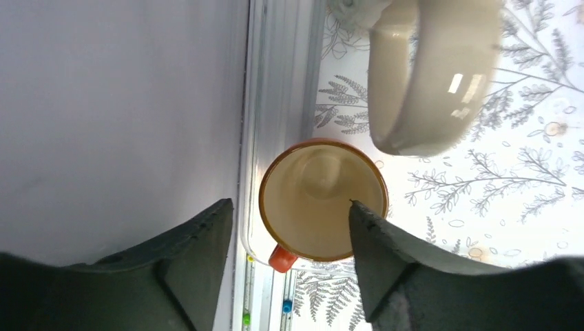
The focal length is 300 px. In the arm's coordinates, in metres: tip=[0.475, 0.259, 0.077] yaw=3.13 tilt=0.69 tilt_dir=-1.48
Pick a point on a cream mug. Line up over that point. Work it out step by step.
Cream mug: pixel (321, 175)
Going straight down, the gripper lands at: (292, 196)
Error right in the image ≈ 0.016 m
Error up in the image ≈ 0.006 m
Image right, in the arm's axes = (cos(yaw), sin(yaw)) = (cos(3.13), sin(3.13)) = (-1.000, 0.012)
Image up, in the arm's axes = (-sin(yaw), cos(yaw)) = (-0.012, -1.000)
Move = error right · image right + error up · image up = 0.016 · (-1.000, 0.012) + 0.006 · (-0.012, -1.000) = (-0.016, -0.006) m
Target = tip + move = (0.475, 0.259) + (-0.016, -0.006) = (0.459, 0.253) m
Distance to move = √((-0.016)² + (-0.006)²) = 0.017 m
Lined up before moving (within 0.02 m)? 0.017 < 0.02, so yes
